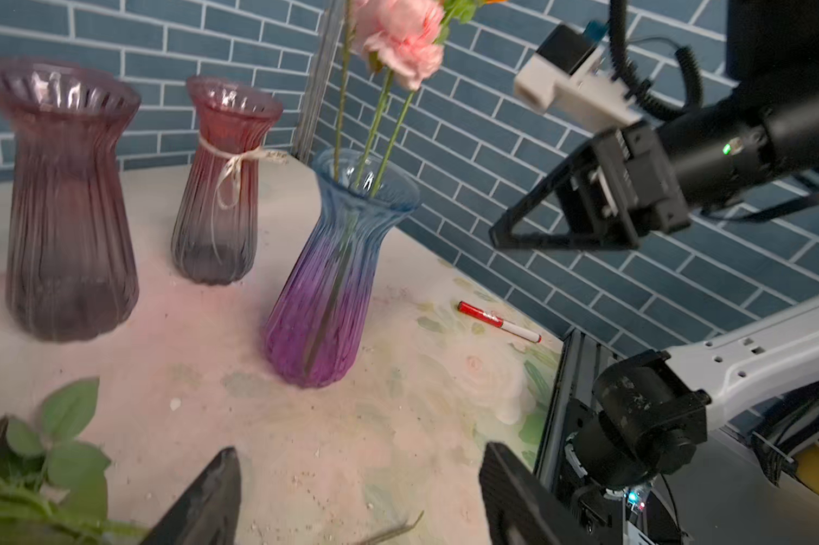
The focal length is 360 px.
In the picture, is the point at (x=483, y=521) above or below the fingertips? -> Below.
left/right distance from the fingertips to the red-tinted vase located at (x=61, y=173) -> Left: 224 mm.
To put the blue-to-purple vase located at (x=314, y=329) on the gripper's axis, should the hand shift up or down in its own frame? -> Down.
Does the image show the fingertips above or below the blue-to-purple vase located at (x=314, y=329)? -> Below.
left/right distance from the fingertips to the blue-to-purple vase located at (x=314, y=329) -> Left: 42 mm.
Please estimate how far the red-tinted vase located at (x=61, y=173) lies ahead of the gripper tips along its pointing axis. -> About 214 mm.
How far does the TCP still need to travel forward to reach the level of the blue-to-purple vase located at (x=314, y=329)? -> About 231 mm.
